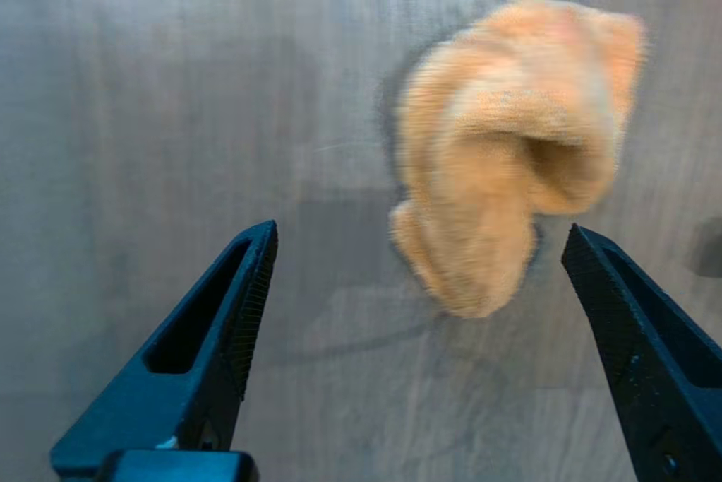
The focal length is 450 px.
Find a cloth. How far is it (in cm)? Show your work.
Position in the image: (506, 155)
Endpoints: (396, 132), (612, 181)
Apparent span = √((612 − 396)² + (181 − 132)²) = 221 px
Physical span ≈ 9.8 cm
Depth = focal length × physical span ÷ apparent span = 450 × 9.8 ÷ 221 = 20.0 cm
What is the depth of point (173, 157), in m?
0.22
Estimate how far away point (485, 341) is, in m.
0.26
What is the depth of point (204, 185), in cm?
22.7
